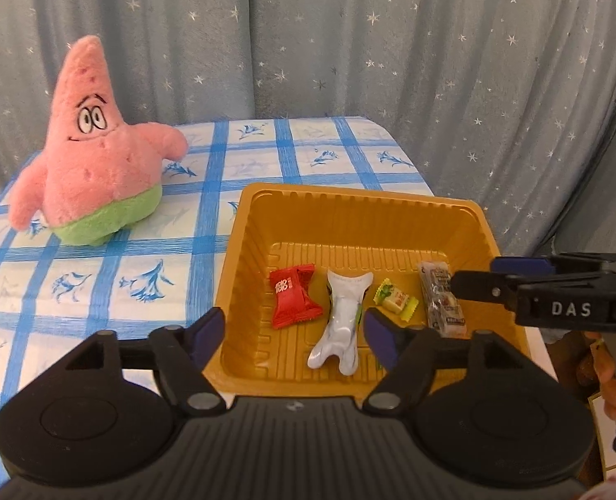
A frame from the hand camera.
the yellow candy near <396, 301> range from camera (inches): 11.9
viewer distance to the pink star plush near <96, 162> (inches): 10.1
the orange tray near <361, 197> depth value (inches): 12.7
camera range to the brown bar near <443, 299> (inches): 11.4
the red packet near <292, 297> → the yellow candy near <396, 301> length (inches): 4.2
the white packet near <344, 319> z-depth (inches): 10.8
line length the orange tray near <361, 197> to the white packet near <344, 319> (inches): 5.1
